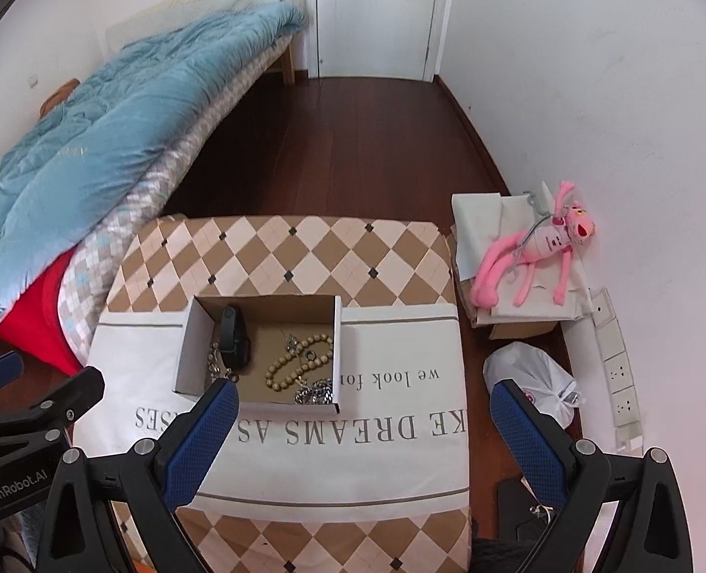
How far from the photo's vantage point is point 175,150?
0.636 metres

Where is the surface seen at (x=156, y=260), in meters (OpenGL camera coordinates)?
(-0.342, 0.047, -0.449)

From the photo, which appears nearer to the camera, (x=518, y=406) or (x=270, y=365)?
(x=518, y=406)

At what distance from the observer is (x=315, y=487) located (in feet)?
0.941

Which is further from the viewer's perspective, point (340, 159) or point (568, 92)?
point (340, 159)

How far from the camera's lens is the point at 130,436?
0.297 m

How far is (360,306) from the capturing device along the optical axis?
41.0 centimetres

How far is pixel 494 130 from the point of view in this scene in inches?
46.20

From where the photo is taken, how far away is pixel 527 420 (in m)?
0.078

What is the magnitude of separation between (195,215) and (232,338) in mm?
1024

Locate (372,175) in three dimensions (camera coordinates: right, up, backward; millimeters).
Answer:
(81, 480, -1256)

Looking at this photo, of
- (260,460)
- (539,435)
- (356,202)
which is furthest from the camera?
(356,202)

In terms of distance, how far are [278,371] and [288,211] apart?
2.898 feet

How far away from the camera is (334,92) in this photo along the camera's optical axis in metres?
1.751

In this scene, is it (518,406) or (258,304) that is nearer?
(518,406)

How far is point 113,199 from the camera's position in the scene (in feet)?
1.557

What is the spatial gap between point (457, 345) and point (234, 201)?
3.601 feet

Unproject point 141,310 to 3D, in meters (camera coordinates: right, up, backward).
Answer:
(-0.337, -0.035, -0.400)

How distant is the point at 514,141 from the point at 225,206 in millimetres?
1211

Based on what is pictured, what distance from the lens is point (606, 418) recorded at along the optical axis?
52.1cm

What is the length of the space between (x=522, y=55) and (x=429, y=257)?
42.27 inches

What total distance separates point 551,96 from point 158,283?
3.900 ft

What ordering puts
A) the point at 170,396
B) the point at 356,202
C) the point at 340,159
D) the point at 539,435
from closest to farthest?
the point at 539,435 < the point at 170,396 < the point at 356,202 < the point at 340,159
